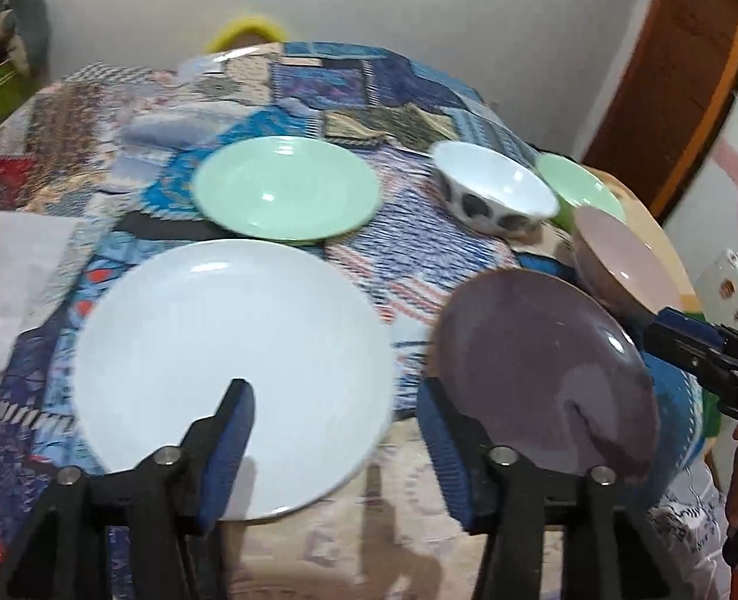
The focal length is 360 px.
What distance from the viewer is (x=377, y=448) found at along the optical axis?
18.3 centimetres

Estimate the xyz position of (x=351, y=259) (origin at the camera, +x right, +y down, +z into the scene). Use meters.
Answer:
(-0.014, -0.032, 0.286)

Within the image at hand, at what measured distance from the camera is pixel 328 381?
206 millimetres

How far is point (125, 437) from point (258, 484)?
0.074 m

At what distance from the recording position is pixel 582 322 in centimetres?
25.2

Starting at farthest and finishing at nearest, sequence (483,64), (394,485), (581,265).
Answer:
(483,64) → (581,265) → (394,485)

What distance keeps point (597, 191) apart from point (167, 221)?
1.773ft

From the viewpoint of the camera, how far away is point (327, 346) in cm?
21.8

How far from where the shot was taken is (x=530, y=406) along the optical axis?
207 mm

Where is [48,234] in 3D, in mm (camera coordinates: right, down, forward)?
(-446, -93, 343)

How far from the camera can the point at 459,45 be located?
135.1 centimetres

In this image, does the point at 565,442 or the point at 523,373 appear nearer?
the point at 565,442

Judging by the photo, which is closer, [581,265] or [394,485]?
[394,485]

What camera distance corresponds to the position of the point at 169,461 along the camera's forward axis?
0.219 feet

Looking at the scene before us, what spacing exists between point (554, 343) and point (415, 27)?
5.232 ft

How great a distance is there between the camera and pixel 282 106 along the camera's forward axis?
1.484ft

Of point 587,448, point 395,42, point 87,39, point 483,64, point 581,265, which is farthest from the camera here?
point 483,64

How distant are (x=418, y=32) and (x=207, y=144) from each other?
4.729ft

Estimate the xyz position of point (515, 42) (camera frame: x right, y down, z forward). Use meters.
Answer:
(0.786, -1.298, 1.363)

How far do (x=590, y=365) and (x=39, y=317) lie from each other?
434 millimetres

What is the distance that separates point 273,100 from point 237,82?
4.48 inches

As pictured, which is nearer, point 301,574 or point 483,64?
point 301,574

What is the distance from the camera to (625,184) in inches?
65.58
